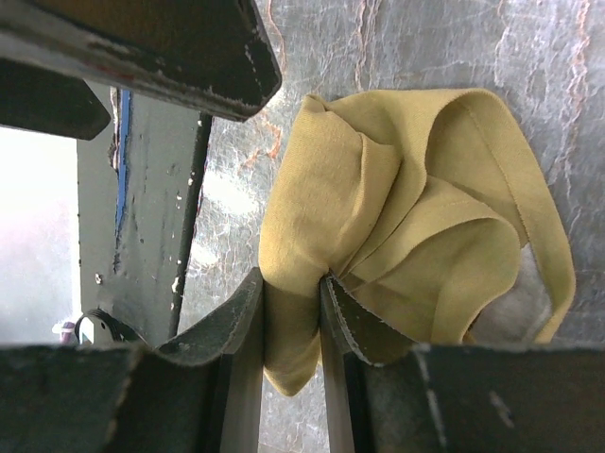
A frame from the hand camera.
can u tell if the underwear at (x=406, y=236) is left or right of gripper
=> From what I can see, right.
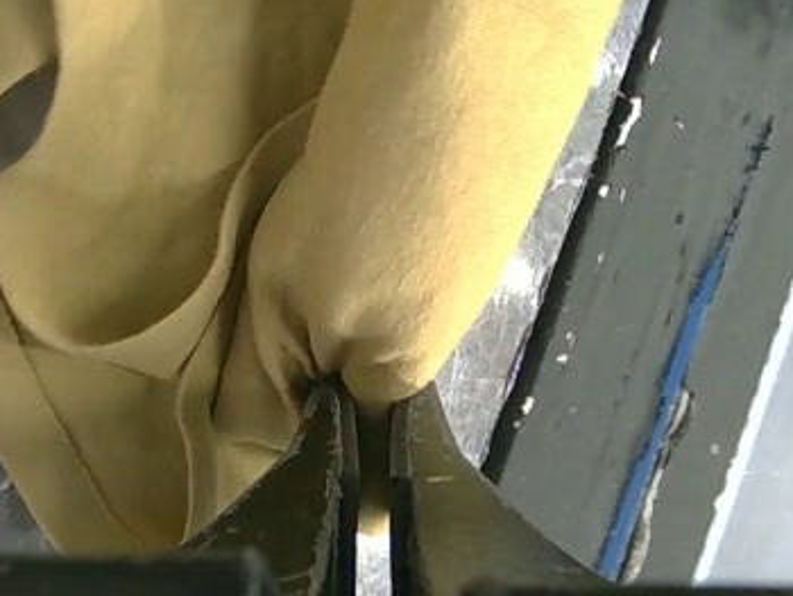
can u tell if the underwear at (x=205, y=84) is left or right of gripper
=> From what I can see, left.
